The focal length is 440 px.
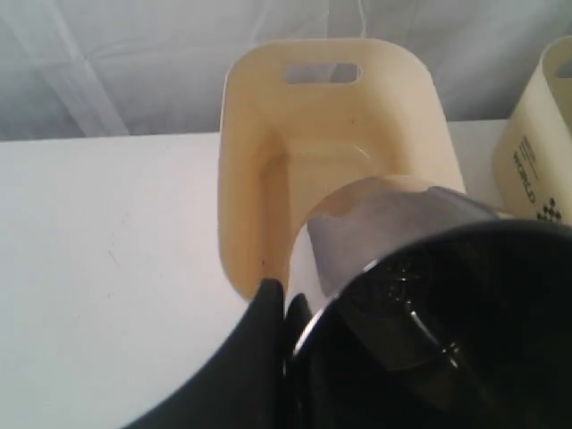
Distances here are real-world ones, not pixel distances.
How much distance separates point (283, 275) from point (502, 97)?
38.6 cm

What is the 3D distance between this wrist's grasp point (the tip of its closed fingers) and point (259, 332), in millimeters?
33

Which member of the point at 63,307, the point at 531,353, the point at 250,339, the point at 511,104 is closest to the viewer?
the point at 250,339

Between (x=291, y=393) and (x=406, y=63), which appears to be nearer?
(x=291, y=393)

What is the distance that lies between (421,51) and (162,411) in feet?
1.747

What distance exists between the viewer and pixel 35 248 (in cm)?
46.1

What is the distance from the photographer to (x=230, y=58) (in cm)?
52.5

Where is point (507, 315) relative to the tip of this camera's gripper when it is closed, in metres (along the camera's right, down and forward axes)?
(0.063, 0.003, 0.008)

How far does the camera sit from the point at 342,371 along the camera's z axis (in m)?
0.075

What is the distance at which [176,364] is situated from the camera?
402mm

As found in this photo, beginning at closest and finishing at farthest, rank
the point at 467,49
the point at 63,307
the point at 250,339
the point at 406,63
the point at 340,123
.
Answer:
1. the point at 250,339
2. the point at 406,63
3. the point at 63,307
4. the point at 340,123
5. the point at 467,49

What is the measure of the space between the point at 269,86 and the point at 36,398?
1.163 ft

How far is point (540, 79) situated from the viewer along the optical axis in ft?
1.279

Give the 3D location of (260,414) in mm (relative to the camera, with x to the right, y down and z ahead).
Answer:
(-3, 31, 62)

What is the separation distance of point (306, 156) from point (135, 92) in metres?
0.241

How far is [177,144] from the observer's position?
0.526 metres

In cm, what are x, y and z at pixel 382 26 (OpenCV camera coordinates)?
(10.9, -18.7, 49.3)

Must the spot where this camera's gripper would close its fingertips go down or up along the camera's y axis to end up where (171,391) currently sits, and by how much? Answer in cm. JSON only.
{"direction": "down", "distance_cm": 14.1}

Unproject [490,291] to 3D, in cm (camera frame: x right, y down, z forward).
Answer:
(6.1, 2.9, 13.2)

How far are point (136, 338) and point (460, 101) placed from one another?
0.486 metres

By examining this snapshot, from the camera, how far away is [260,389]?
0.226 ft

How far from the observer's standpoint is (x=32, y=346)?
1.348 feet

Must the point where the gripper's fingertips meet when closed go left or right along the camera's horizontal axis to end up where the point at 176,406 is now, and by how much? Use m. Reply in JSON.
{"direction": "left", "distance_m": 0.017}

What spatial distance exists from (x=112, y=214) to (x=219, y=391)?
448mm

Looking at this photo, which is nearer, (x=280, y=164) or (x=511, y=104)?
(x=280, y=164)

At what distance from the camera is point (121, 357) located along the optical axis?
0.405 metres
